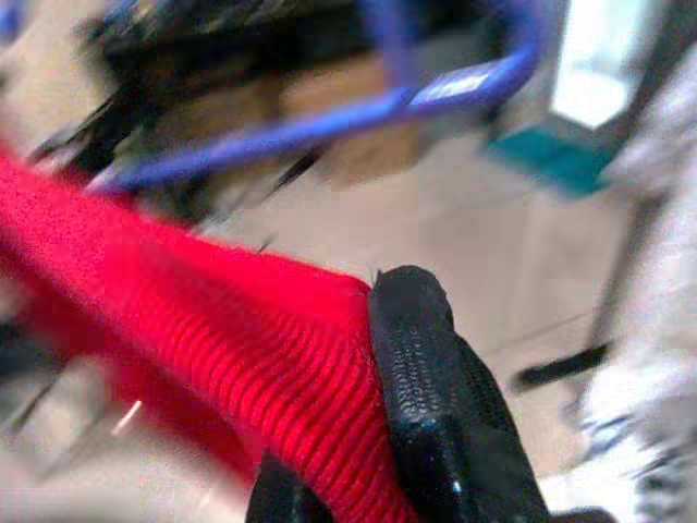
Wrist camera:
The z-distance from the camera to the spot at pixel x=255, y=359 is 61 mm.
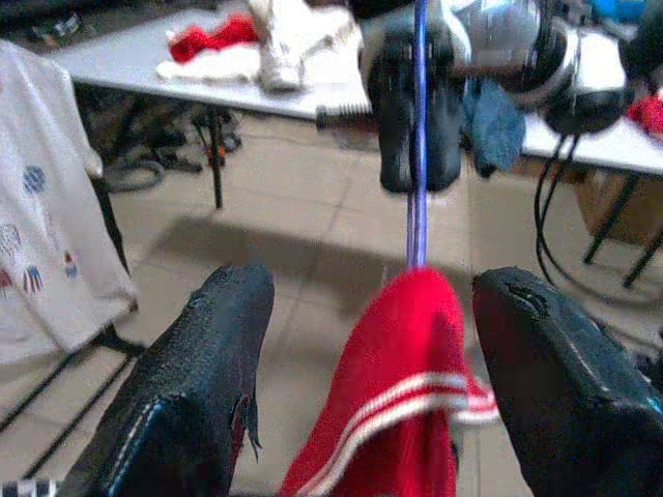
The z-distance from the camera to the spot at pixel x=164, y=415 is 56 mm.
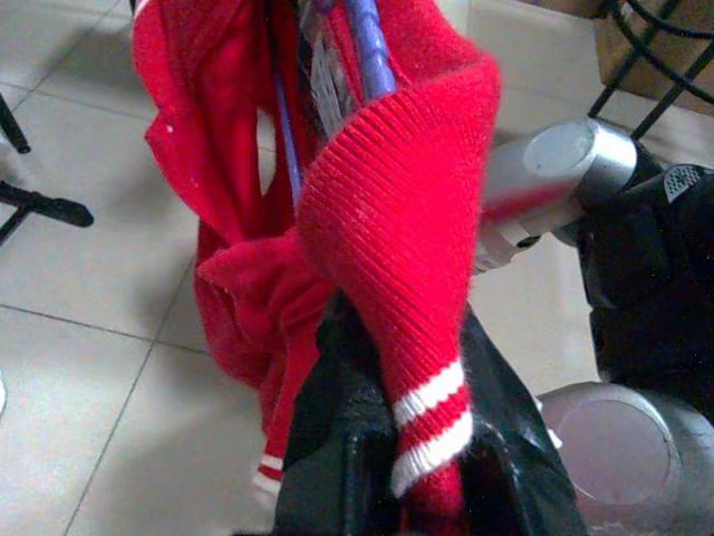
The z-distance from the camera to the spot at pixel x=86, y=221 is 935 mm.
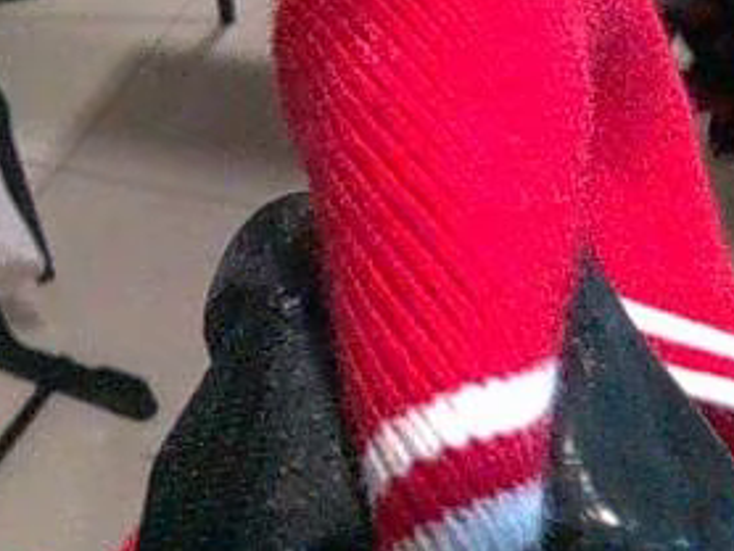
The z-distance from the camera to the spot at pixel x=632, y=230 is 110 mm.
